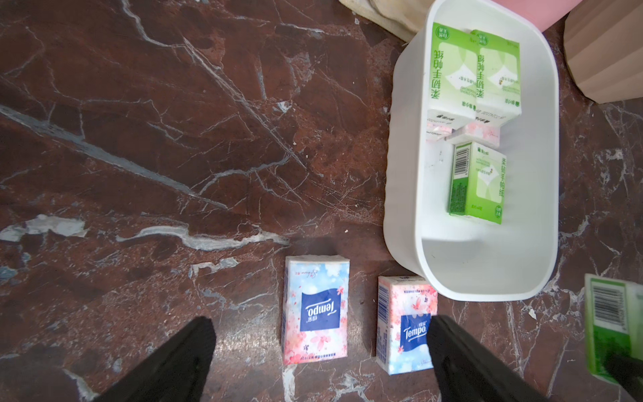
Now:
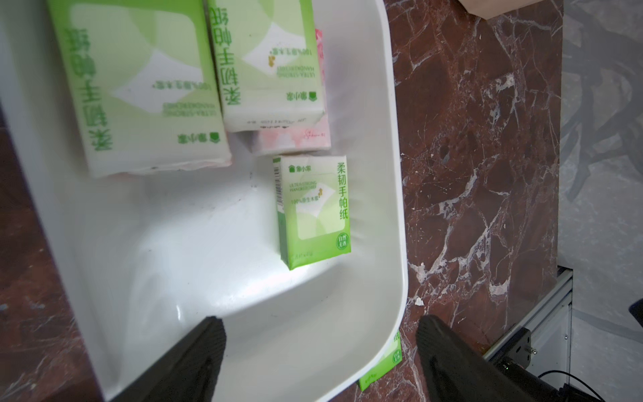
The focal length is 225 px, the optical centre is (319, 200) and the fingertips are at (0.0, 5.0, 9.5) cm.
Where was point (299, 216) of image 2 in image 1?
[479, 180]
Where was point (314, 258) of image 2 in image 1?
[481, 213]
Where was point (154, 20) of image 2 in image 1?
[465, 53]
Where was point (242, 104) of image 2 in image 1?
[483, 98]
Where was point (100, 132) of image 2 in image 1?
[436, 90]
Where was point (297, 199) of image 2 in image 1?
[479, 169]
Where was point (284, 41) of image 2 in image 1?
[507, 75]
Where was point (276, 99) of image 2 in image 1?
[499, 100]
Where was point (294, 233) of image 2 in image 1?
[473, 190]
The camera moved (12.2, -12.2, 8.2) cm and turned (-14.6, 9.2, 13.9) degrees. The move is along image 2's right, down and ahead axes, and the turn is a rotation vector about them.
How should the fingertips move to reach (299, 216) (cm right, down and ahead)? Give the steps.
In image 1: (479, 180)
Lens distortion: small
With the camera's turn undone = (479, 180) rotated by (14.6, -9.2, -13.9) degrees = (424, 91)
Shift in x = 424 − 299 = 125 px
Pixels from centre = 424 − 319 = 105 px
Depth = (focal length × move right − pixels from centre × move ahead) / shift = (225 × 12.2 − 105 × 8.2) / 125 = (2745 − 861) / 125 = 1884 / 125 = 15.1 cm
Right of the camera = (x − centre x) × depth / focal length = (299 − 319) × 15.1 / 225 = -1.3 cm
Down from the camera = (y − centre y) × depth / focal length = (216 − 200) × 15.1 / 225 = 1.1 cm
Offset = (right, down, depth) − fingertips = (-1.3, 1.1, 15.1) − (0.0, 5.0, 9.5) = (-1.3, -3.9, 5.6) cm
Is that point where the fingertips would close? no
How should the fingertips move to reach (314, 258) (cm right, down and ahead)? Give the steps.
In image 1: (481, 213)
Lens distortion: small
With the camera's turn undone = (481, 213) rotated by (14.6, -9.2, -13.9) degrees = (428, 124)
Shift in y = 124 − 258 = -134 px
Pixels from centre = 124 − 200 = -76 px
Depth = (focal length × move down − pixels from centre × move ahead) / shift = (225 × (-12.2) − (-76) × 8.2) / (-134) = (-2745 − (-623.2)) / (-134) = -2121.8 / (-134) = 15.8 cm
Right of the camera ≈ -0.3 cm
Down from the camera ≈ 3.8 cm
Offset = (right, down, depth) − fingertips = (-0.3, 3.8, 15.8) − (0.0, 5.0, 9.5) = (-0.3, -1.2, 6.3) cm
Is that point where the fingertips would close? no
